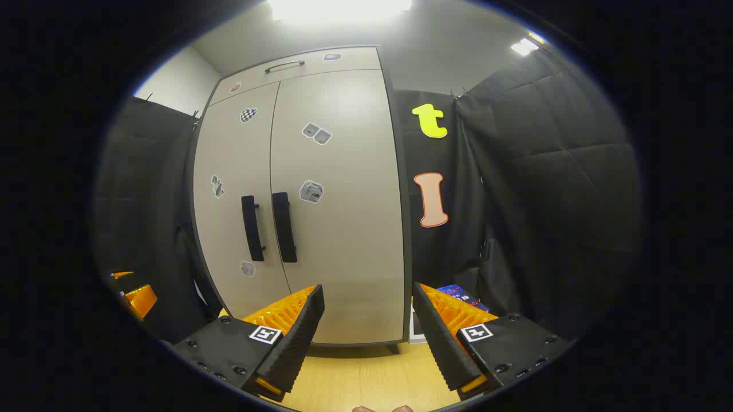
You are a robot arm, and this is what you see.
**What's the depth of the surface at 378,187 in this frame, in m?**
0.338 metres

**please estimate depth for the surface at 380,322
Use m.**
0.370 metres

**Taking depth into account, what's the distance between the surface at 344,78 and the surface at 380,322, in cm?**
66.0 centimetres

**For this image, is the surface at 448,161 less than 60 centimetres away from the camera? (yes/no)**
no

